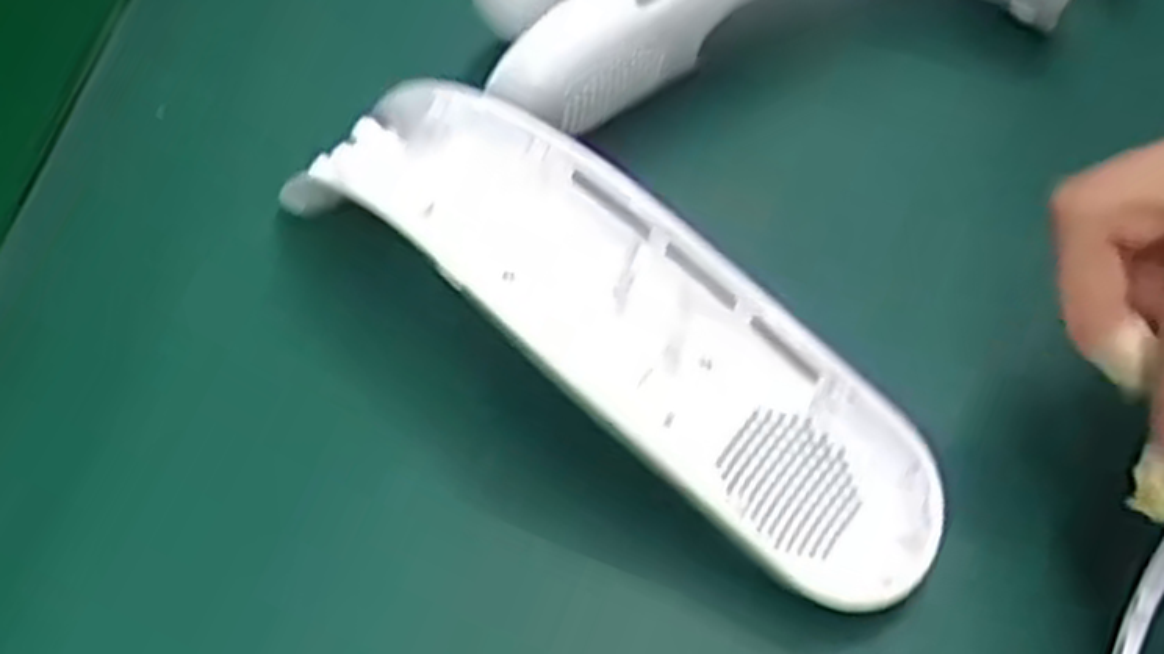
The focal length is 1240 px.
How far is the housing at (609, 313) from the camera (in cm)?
32.3
